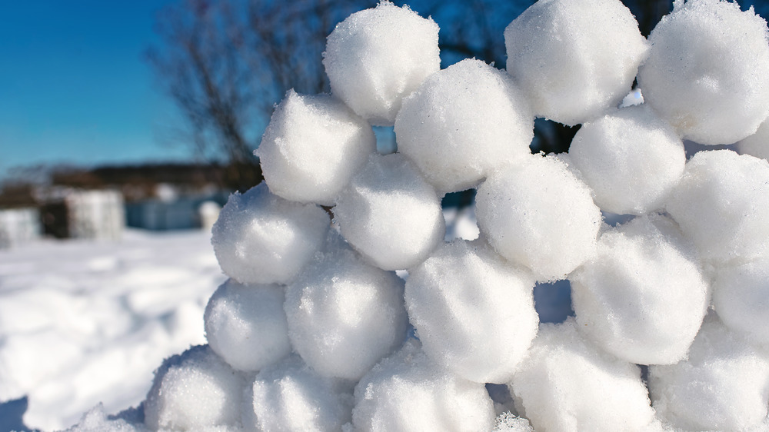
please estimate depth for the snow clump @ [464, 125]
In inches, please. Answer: 15.0 inches
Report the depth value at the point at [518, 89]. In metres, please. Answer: 0.404 metres
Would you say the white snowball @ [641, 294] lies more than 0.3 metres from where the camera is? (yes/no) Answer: yes
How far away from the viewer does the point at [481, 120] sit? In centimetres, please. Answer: 38.2 centimetres
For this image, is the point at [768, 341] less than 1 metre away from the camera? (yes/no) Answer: yes
